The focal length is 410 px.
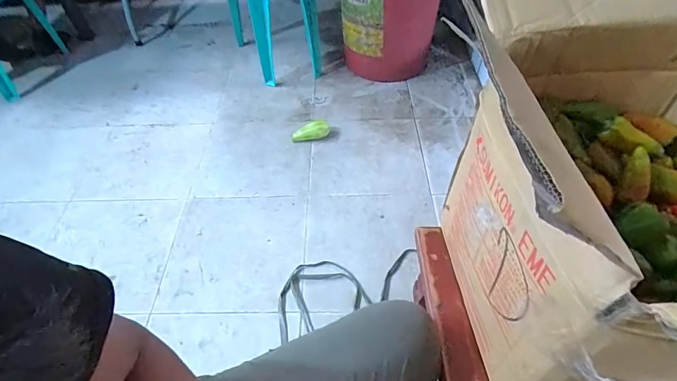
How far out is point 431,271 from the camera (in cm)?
66.9

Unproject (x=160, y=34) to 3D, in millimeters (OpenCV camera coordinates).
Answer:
(-936, -820, 2081)

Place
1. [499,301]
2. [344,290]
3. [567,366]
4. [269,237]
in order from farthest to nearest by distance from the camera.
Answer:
[269,237] → [344,290] → [499,301] → [567,366]

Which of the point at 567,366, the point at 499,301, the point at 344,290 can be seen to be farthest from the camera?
the point at 344,290

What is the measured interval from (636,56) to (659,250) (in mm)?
252

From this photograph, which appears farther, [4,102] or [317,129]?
[4,102]

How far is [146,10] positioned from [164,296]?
167.2 cm

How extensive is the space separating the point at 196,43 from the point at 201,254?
4.092 feet

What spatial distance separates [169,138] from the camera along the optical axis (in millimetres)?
1527

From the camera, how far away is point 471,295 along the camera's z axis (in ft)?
1.883

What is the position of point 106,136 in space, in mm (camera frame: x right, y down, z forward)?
(-918, -216, 1574)

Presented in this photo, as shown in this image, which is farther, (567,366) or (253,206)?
(253,206)

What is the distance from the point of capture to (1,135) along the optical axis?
5.413 ft

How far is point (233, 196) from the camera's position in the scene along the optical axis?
4.352 feet

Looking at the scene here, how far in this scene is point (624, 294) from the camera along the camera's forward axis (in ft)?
0.976

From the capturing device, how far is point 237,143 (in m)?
1.493

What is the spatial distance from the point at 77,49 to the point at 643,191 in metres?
2.427

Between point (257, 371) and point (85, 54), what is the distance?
2.148 m

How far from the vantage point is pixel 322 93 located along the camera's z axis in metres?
1.686

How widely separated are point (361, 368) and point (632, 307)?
29.1 cm

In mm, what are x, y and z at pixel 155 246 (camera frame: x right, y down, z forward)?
(-544, 166, 1199)

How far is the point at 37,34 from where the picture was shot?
191.7 centimetres

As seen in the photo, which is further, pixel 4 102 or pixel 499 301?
pixel 4 102
